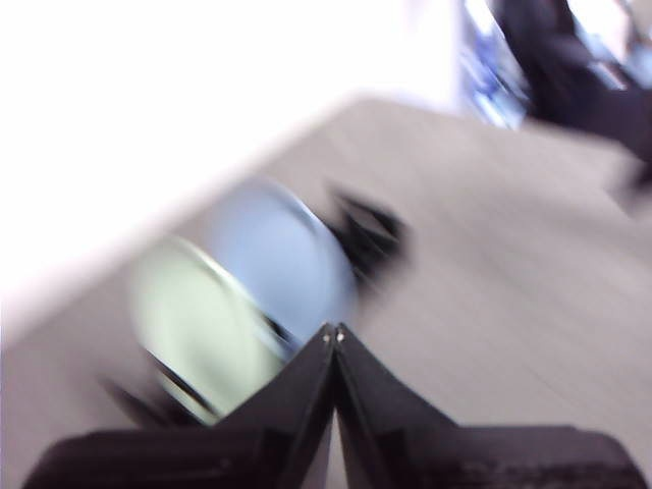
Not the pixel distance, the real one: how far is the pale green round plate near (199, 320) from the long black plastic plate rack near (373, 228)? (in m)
Estimated: 0.274 meters.
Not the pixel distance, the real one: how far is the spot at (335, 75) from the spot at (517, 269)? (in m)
Estimated: 0.650 meters.
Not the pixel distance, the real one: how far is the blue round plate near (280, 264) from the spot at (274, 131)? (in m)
Estimated: 0.464 meters.
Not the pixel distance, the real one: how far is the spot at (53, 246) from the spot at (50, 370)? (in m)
Estimated: 0.206 meters.
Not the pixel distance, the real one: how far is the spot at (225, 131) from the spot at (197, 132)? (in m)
Estimated: 0.064 meters.
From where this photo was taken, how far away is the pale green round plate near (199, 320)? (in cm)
Close to 49.9 centimeters.
